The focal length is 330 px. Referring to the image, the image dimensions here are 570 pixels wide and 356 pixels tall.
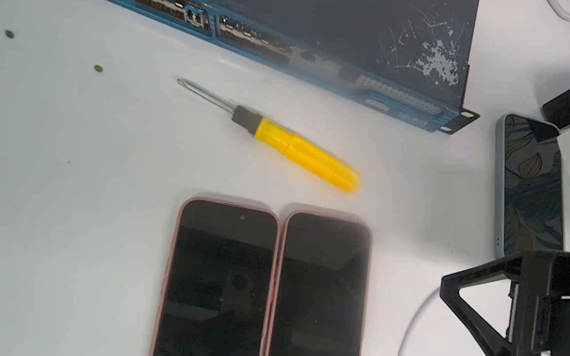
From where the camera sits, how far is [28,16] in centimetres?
28.7

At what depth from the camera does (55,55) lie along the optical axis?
0.28m

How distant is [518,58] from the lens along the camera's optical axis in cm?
35.8

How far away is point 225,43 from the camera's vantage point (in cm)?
29.8

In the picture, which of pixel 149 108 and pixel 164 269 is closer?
pixel 164 269

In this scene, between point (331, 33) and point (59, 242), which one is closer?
point (59, 242)

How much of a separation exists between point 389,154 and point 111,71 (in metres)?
0.23

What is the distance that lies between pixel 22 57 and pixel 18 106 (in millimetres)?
35

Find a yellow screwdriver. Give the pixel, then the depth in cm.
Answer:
(300,154), 27.2 cm

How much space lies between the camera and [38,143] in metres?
0.26

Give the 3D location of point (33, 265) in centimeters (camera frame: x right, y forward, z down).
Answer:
(-16.3, 24.0, 5.6)

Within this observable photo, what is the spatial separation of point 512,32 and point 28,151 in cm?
46.7

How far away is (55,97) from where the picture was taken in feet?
0.90

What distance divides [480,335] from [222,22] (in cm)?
27.2

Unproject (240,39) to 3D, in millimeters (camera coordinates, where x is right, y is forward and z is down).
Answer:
(-32, 289, -101)

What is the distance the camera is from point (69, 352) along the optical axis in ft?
0.75

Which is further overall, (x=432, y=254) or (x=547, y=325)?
(x=432, y=254)

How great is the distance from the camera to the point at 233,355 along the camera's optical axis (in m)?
0.23
